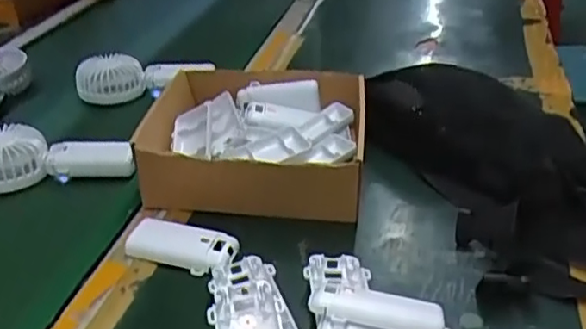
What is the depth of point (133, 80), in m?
0.824
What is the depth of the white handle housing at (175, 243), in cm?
54.6
